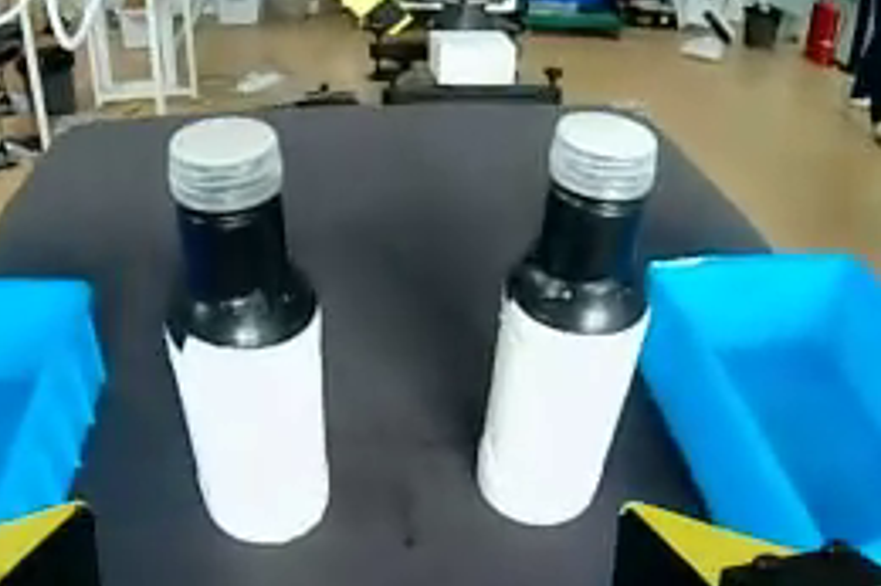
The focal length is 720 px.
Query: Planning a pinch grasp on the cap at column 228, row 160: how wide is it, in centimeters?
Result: 3.7 cm.
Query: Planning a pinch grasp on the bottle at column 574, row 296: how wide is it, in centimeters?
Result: 5.8 cm.
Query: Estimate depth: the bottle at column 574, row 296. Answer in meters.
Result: 0.273 m.
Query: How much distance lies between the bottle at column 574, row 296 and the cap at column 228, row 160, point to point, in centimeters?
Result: 13.9 cm.
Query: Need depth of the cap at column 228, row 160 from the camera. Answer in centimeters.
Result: 23.0 cm.
